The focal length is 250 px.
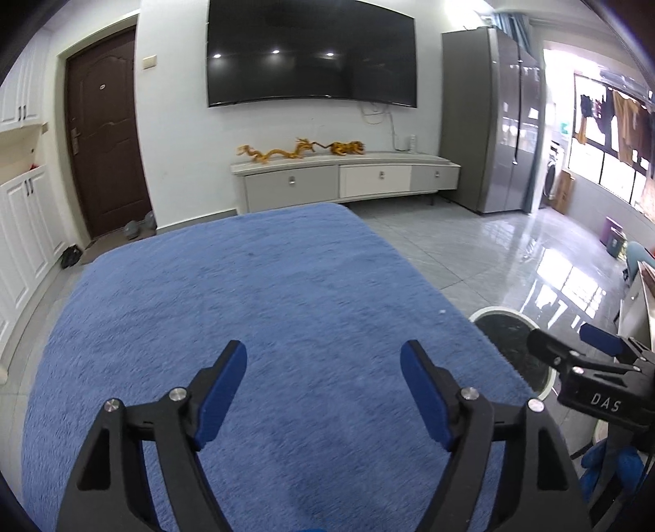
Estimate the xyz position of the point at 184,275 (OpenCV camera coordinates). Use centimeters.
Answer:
(-20.3, -0.1, 32.6)

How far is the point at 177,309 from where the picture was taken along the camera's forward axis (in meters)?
0.268

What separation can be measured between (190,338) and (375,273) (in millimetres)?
235

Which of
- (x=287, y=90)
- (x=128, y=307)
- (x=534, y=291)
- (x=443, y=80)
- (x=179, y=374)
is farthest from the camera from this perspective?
(x=443, y=80)

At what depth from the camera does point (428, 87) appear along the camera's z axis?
1.581 metres

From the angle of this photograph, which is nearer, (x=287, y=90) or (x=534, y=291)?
(x=534, y=291)

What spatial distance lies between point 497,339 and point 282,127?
1606 millimetres

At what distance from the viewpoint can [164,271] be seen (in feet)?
1.106

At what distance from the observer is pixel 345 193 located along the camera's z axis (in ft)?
5.142

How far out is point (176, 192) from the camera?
4.515ft

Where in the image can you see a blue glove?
(631,469)

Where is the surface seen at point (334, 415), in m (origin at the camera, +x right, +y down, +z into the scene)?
(0.008, 0.107, 0.172)

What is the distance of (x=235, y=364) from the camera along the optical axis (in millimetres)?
94

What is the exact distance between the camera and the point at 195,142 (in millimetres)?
1249

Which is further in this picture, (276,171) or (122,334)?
(276,171)

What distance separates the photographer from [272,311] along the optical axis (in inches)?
10.54

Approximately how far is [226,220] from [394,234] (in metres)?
1.169

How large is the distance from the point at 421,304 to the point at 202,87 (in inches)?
64.66
